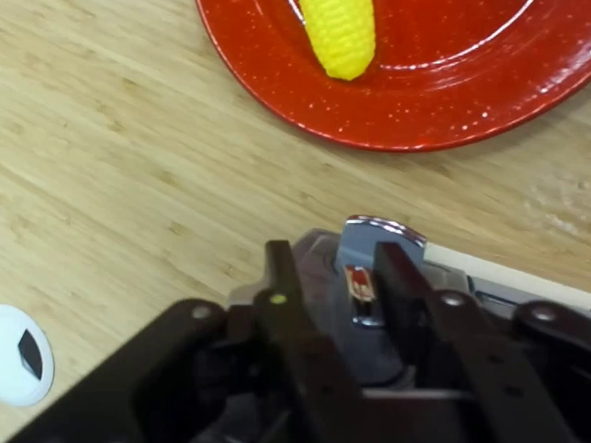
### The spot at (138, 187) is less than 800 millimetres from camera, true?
yes

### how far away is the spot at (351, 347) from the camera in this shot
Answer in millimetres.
154

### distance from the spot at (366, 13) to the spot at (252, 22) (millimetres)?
70

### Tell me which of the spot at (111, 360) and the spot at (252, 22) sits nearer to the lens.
spot at (111, 360)

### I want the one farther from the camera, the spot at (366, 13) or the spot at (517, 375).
spot at (366, 13)

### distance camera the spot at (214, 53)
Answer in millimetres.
341

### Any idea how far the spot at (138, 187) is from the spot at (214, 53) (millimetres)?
110

